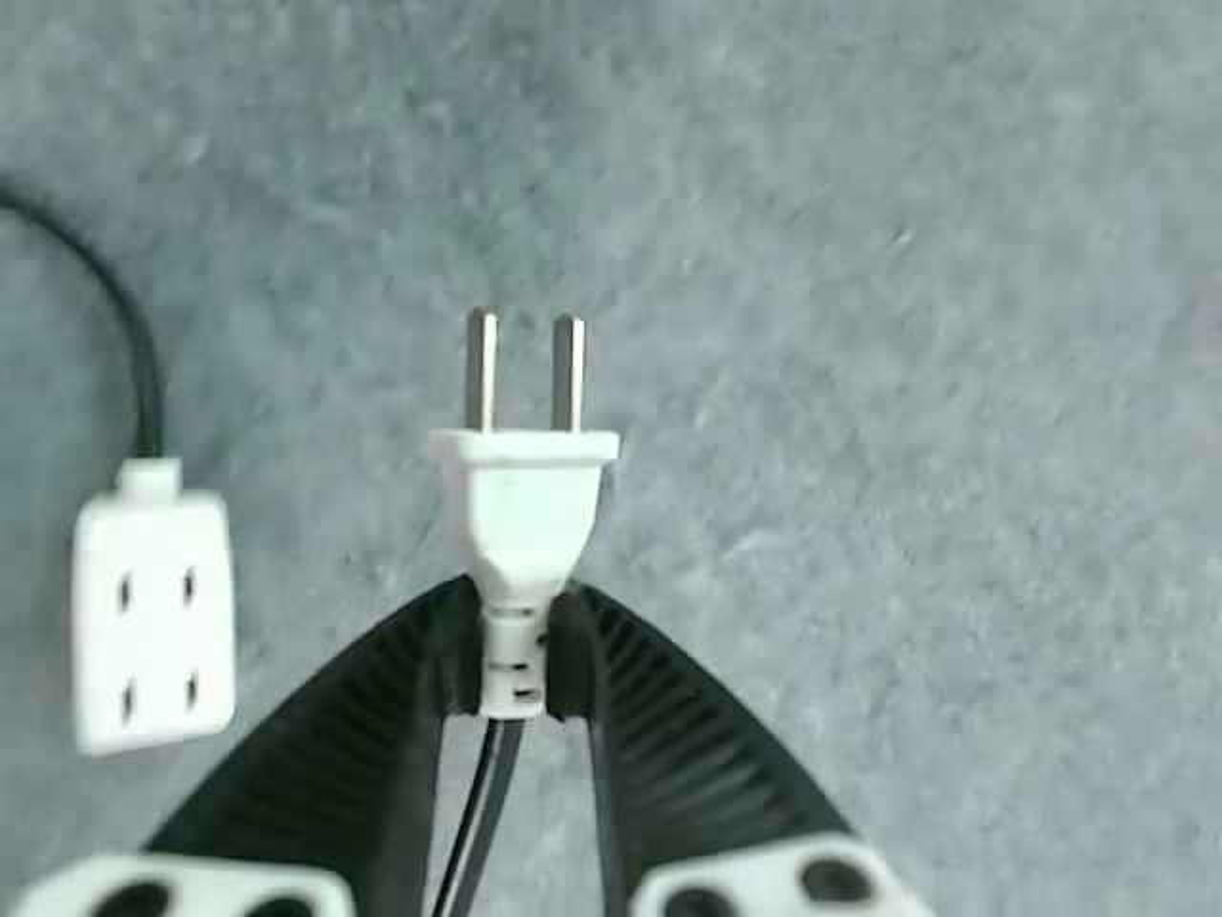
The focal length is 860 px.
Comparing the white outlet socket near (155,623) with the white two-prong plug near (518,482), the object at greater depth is the white outlet socket.
